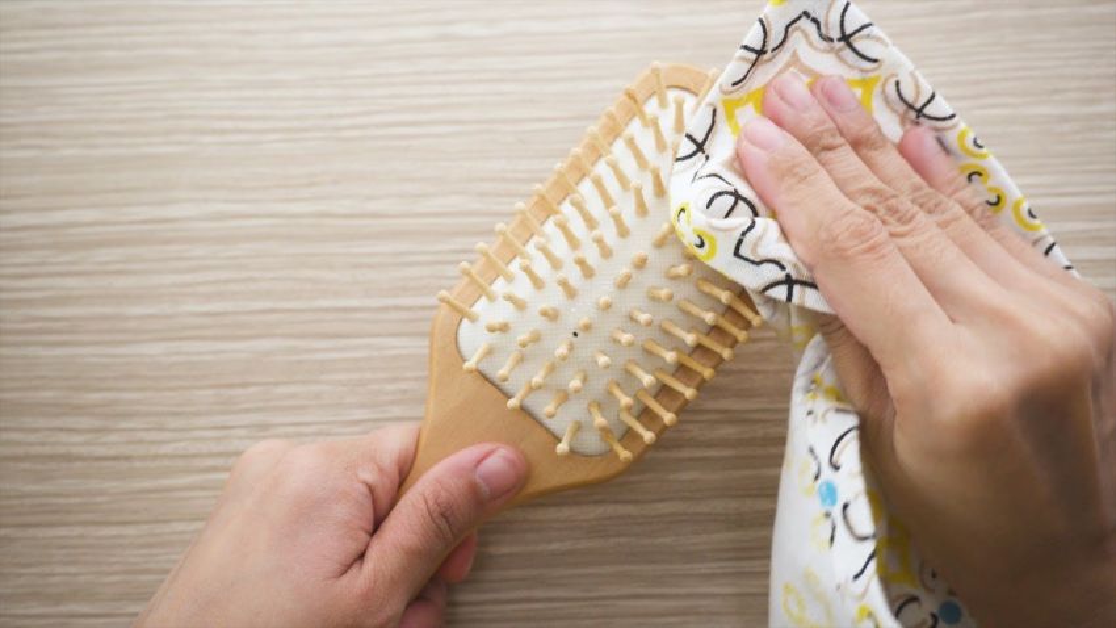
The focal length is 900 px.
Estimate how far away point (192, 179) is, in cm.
29.5
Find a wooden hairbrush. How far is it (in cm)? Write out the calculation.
Position in the image: (584, 309)
Opposite edges: (517, 498), (703, 72)
Span in the image = sqrt((703 - 517)^2 + (498 - 72)^2) = 465 px
Real span: about 12.5 cm
Distance = focal length * real span / span in the image = 900 * 12.5 / 465 = 24.2 cm
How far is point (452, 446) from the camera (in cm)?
24.7
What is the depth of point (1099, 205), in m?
0.284
